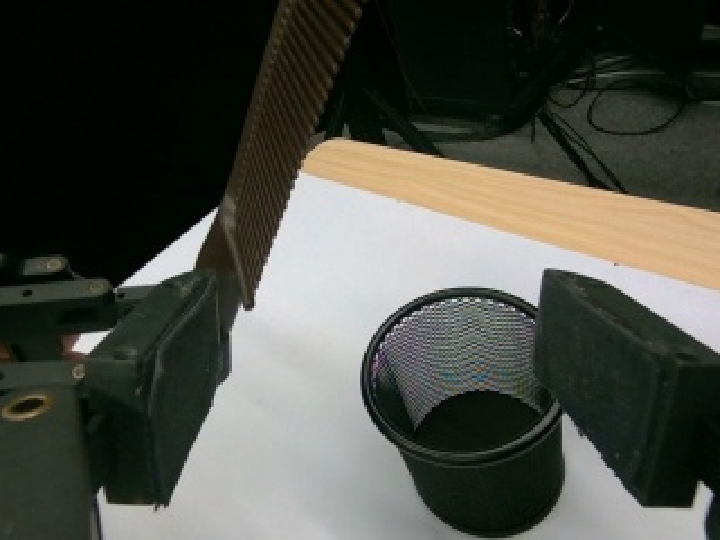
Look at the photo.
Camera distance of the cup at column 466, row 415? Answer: 29.6 centimetres
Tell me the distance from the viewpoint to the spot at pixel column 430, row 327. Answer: 25.5 centimetres
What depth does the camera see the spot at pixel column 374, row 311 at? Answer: 38.4 centimetres
